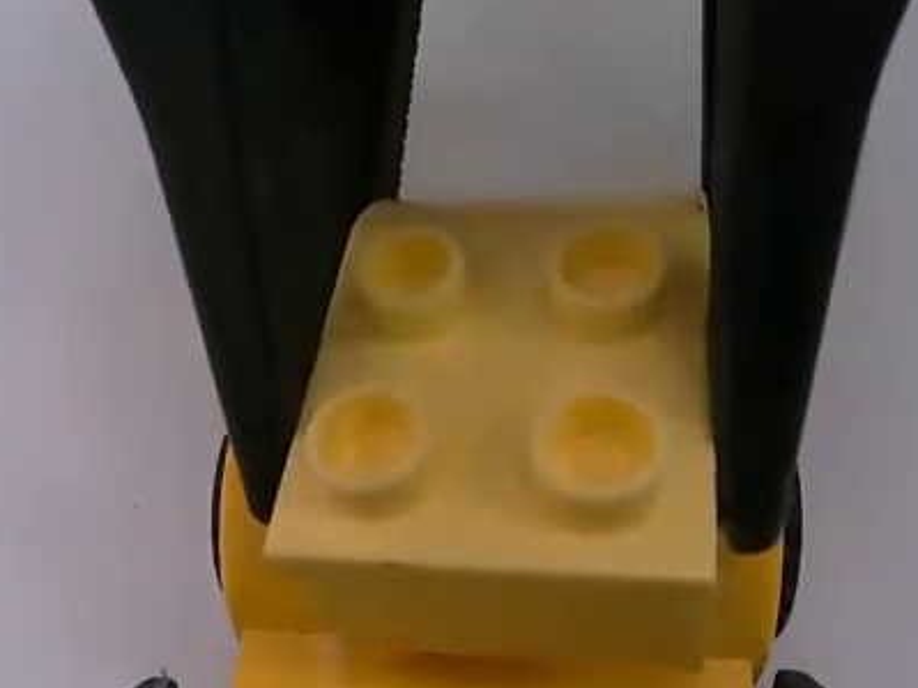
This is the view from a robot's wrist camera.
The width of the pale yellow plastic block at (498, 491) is 3 cm.
